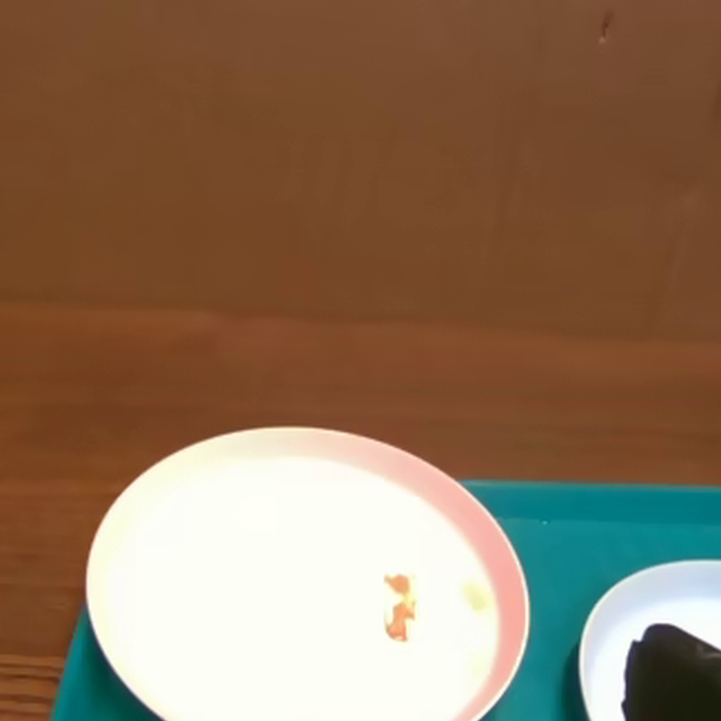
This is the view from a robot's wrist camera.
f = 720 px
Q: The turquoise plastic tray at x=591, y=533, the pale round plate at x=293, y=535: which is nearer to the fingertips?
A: If you compare the turquoise plastic tray at x=591, y=533 and the pale round plate at x=293, y=535, the one nearest the gripper jaws is the pale round plate.
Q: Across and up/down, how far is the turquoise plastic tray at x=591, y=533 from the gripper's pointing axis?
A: To center the turquoise plastic tray at x=591, y=533 on the tool axis, the gripper moves 16.6 cm to the right and 16.0 cm down.
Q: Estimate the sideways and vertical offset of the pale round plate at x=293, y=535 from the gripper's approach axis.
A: The in-plane displacement from the gripper axis to the pale round plate at x=293, y=535 amounts to 0.7 cm to the right and 14.2 cm down.
